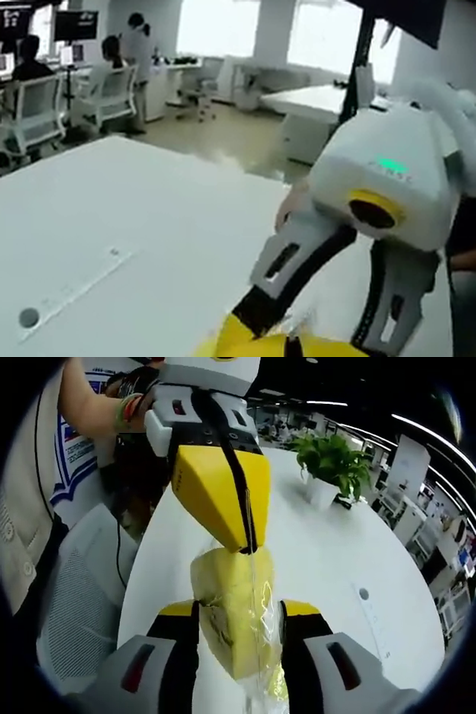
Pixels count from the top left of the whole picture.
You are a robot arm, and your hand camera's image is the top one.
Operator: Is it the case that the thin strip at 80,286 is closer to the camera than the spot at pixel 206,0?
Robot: Yes.
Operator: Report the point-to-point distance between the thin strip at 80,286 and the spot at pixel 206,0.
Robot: 19 ft.
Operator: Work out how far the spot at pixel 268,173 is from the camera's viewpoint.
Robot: 10 ft.
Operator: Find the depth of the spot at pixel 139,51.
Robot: 10 ft.
